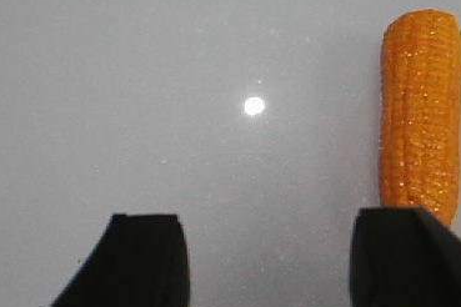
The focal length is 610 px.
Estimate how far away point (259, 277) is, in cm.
32.1
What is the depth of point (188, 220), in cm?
34.6
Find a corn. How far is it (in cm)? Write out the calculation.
Location: (424, 43)
Endpoints: (382, 116), (458, 118)
Size in the image = √((458 − 382)² + (118 − 116)²) = 76 px
Real size ≈ 3.7 cm
Distance from the camera = focal length × real size ÷ size in the image = 610 × 3.7 ÷ 76 = 29.7 cm
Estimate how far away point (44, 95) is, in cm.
41.3
